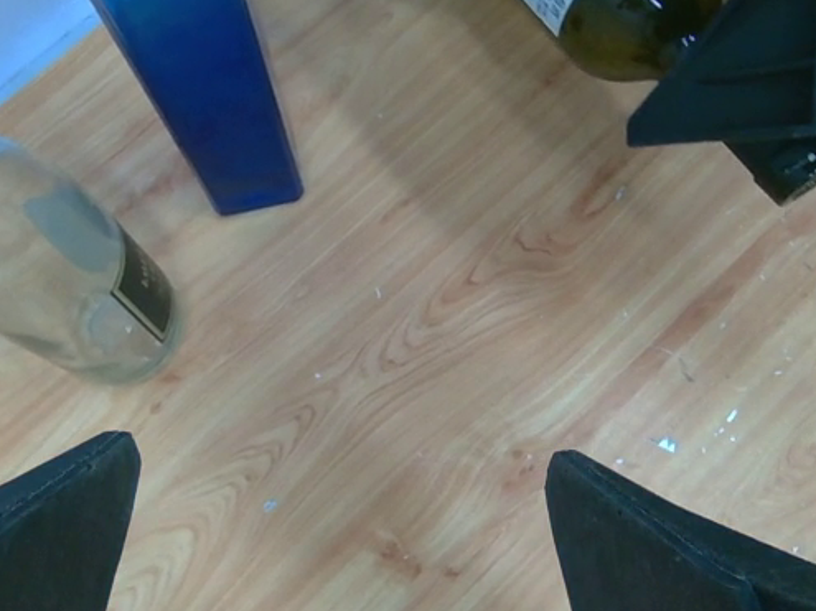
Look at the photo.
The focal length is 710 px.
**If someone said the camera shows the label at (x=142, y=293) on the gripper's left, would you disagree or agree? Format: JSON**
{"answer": "agree"}

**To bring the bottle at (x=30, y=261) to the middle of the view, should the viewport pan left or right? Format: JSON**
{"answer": "left"}

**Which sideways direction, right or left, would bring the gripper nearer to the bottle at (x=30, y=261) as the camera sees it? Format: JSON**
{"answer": "left"}

